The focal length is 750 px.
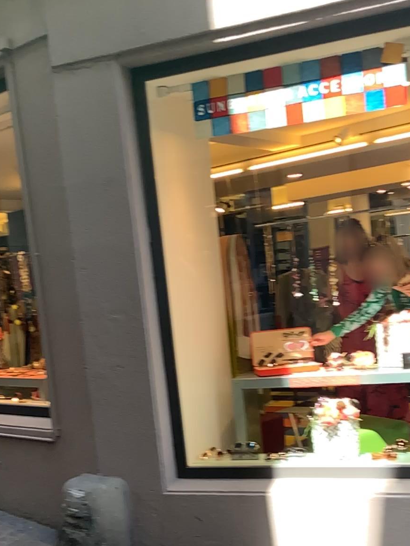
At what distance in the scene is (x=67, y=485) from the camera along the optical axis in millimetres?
3946

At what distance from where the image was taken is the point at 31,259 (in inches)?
172

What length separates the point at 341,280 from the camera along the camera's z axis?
4.57 metres

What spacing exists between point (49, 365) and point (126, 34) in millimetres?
1851

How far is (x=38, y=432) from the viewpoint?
4.41 meters

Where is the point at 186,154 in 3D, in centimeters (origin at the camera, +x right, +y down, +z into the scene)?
(-11, -70, 454)

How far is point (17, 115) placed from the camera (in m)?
4.26

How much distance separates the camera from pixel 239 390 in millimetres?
4675

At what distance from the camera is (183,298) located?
4.33 meters

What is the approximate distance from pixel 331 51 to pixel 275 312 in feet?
5.68

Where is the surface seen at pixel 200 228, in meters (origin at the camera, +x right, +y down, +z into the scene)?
(-0.02, -0.27, 4.59)

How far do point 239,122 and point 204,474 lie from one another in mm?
1848

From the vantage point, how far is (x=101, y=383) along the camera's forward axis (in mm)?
4021

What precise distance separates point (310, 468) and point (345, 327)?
1091mm

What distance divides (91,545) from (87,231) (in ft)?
5.41

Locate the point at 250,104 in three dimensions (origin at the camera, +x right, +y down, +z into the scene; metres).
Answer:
(0.23, -0.84, 3.85)

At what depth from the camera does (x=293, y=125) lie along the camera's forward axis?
3.82m
